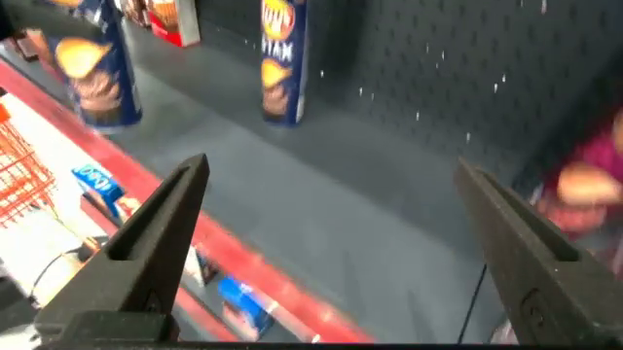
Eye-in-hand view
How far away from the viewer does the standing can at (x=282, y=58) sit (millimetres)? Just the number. 401
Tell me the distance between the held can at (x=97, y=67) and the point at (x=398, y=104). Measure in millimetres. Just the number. 374
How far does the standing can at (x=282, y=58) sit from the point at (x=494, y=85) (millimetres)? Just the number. 261
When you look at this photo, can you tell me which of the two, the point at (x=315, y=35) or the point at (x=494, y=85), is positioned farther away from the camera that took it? point at (x=315, y=35)
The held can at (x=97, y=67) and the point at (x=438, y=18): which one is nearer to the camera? held can at (x=97, y=67)
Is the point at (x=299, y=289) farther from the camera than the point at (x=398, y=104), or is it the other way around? point at (x=398, y=104)
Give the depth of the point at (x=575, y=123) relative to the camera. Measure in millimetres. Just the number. 353
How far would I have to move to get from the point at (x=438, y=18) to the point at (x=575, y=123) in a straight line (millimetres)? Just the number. 196
